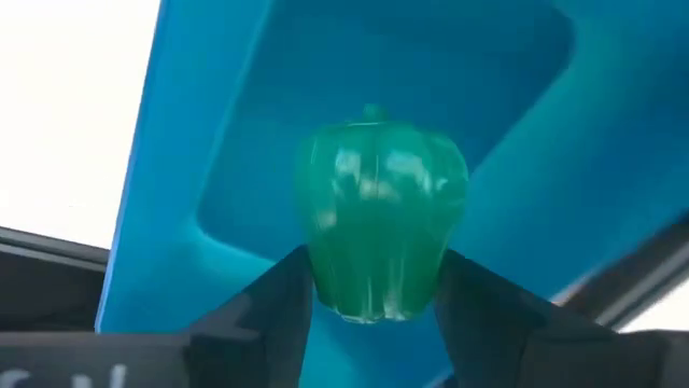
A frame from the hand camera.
What depth does the camera see the spot at pixel (239,180) at, in millimetres?
Approximately 165 millimeters.
Which would the camera see as farther away: the spot at pixel (451,324) or the spot at pixel (553,323)?
The spot at pixel (451,324).
Give me the range from the camera to the spot at pixel (345,234). Give it in millimetres.
Approximately 84 millimeters.
From the camera, how far is the spot at pixel (395,92), in millimetres?
Approximately 141 millimeters.
